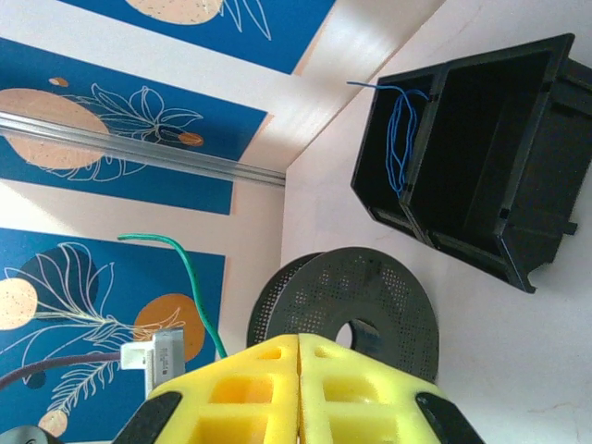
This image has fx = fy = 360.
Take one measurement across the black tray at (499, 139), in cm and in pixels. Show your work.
Physical size ≈ 18.8 cm
Opposite edges: (450, 255), (505, 48)
Apparent size = sqrt((505 - 450)^2 + (255 - 48)^2) = 214 px
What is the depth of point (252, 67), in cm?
63.3
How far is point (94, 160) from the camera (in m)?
0.873
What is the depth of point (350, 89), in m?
0.675
